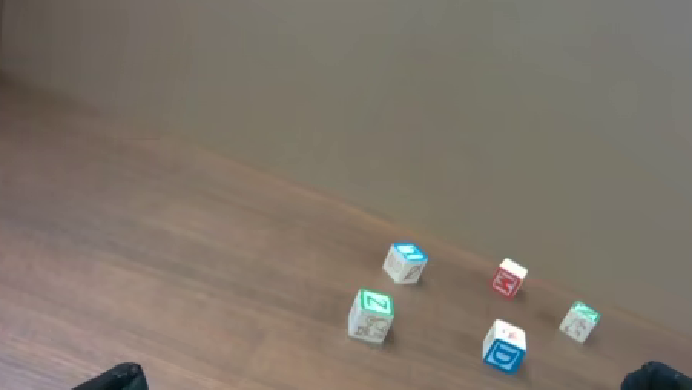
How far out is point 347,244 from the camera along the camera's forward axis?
553mm

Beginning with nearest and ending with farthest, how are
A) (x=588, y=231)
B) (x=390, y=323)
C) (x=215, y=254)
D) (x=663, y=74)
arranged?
(x=390, y=323), (x=215, y=254), (x=663, y=74), (x=588, y=231)

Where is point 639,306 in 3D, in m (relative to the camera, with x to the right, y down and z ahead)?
(0.389, 0.148, 0.620)

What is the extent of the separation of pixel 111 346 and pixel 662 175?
0.588 m

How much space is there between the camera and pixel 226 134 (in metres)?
0.652

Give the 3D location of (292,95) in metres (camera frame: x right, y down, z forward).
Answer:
(-0.064, -0.119, 0.618)

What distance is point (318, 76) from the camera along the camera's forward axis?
23.78 inches

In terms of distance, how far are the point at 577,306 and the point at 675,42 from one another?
30.9 centimetres

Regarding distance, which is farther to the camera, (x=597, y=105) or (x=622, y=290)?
(x=622, y=290)

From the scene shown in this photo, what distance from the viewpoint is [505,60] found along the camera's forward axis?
0.555 meters

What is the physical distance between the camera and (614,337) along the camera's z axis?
554 mm

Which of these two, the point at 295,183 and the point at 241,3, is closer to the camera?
the point at 241,3

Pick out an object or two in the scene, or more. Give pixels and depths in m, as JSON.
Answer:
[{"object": "blue cube", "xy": [507, 343], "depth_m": 0.423}, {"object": "red-marked cube", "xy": [511, 277], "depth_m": 0.552}, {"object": "green-faced cube", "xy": [370, 317], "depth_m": 0.404}]

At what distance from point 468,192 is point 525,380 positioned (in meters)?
0.251

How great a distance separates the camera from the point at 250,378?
34.0 centimetres

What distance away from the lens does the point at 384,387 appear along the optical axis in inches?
14.49

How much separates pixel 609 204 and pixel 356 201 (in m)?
0.317

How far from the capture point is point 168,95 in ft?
2.132
